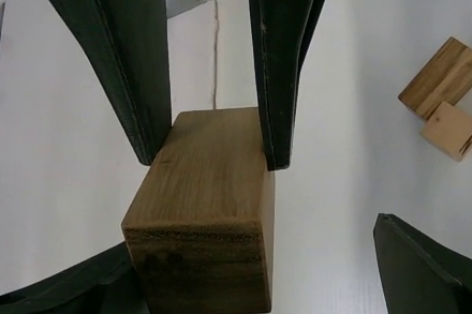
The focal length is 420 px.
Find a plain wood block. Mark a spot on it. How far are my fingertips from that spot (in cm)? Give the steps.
Where the fingertips would meet: pixel (278, 228), depth ≈ 14.9 cm
Plain wood block: pixel (452, 129), depth ≈ 30.0 cm
Forward = object depth - fingertip depth = 30.0 - 14.9 = 15.1 cm
Right of the fingertips ≈ 12.0 cm
Down from the fingertips ≈ -4.9 cm
Total distance = √(forward² + right² + down²) = √(15.1² + 12.0² + (-4.9)²) = 19.9 cm
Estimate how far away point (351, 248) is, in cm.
35.3
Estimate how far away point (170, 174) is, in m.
0.10
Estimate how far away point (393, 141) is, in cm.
35.0
